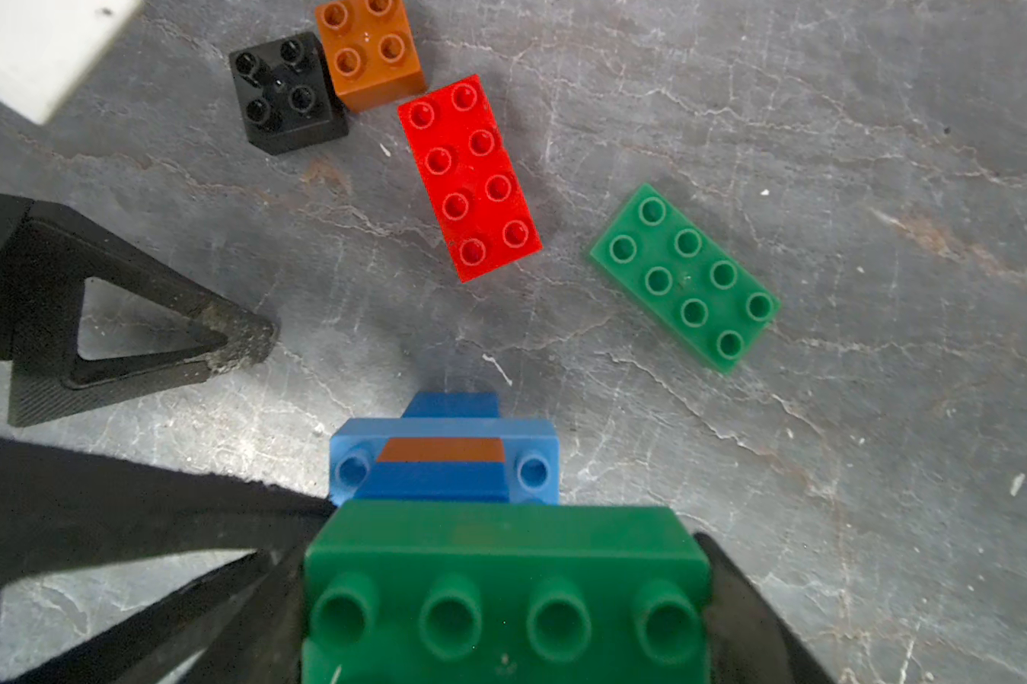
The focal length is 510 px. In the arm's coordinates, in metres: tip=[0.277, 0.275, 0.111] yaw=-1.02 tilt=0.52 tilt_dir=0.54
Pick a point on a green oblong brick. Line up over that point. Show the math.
Green oblong brick: at (500, 539)
Going straight down, the gripper lands at: (506, 561)
Offset right in the picture: about -0.001 m
Offset up in the picture: about 0.009 m
Picture right, in the arm's axes = (cos(yaw), sin(yaw)) = (cos(-1.02), sin(-1.02)) = (0.523, -0.852)
Picture up, in the arm's axes = (-sin(yaw), cos(yaw)) = (0.852, 0.523)
Move = offset right * picture right + offset up * picture up = -0.001 * (0.523, -0.852) + 0.009 * (0.852, 0.523) = (0.007, 0.006) m
New position = tip + move = (0.277, 0.275) + (0.007, 0.006) = (0.284, 0.281) m
Length of the move = sqrt(0.007^2 + 0.006^2) = 0.009 m
Lined up before moving (within 0.02 m)? 0.009 < 0.02, so yes
